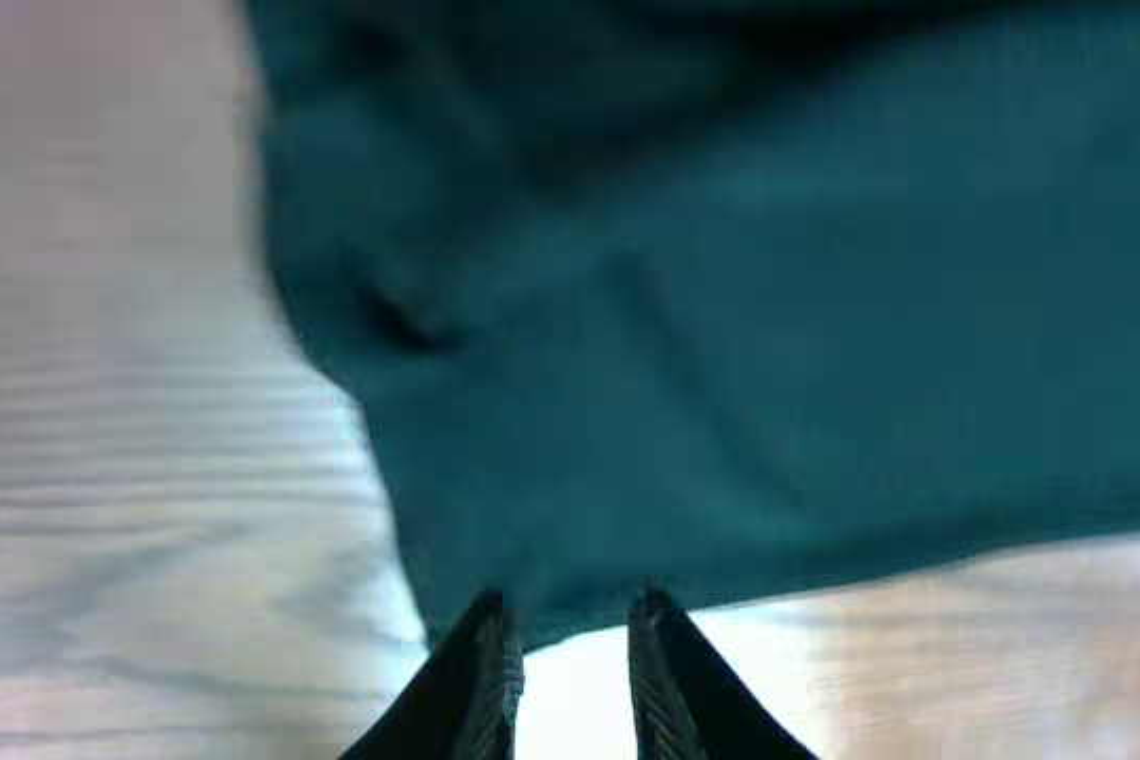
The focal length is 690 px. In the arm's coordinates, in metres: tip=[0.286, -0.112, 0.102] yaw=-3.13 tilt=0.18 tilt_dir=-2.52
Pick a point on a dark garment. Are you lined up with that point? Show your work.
Dark garment: pixel (761, 273)
Spot straight below the gripper: (517, 363)
Error right in the image ≈ 0.070 m
Error up in the image ≈ 0.025 m
Image right, in the arm's axes = (cos(yaw), sin(yaw)) = (cos(-3.13), sin(-3.13)) = (-1.000, -0.012)
Image up, in the arm's axes = (-sin(yaw), cos(yaw)) = (0.012, -1.000)
Move = error right × image right + error up × image up = 0.070 × (-1.000, -0.012) + 0.025 × (0.012, -1.000) = (-0.070, -0.026) m
Target = tip + move = (0.286, -0.112) + (-0.070, -0.026) = (0.216, -0.138) m
Distance to move = √((-0.070)² + (-0.026)²) = 0.075 m
Lined up (within 0.02 m)? 0.075 ≥ 0.02, so no
